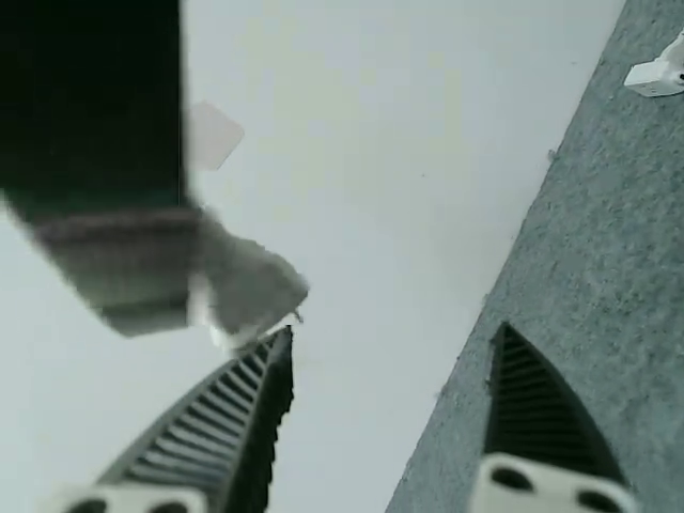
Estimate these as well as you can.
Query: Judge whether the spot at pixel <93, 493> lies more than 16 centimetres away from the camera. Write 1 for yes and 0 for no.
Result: 0
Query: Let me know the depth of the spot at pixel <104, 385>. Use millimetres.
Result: roughly 508 millimetres
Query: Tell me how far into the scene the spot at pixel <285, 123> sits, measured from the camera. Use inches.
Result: roughly 21.5 inches
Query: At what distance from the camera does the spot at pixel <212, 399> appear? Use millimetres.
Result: roughly 97 millimetres
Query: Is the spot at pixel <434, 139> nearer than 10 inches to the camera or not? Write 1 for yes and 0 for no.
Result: 0
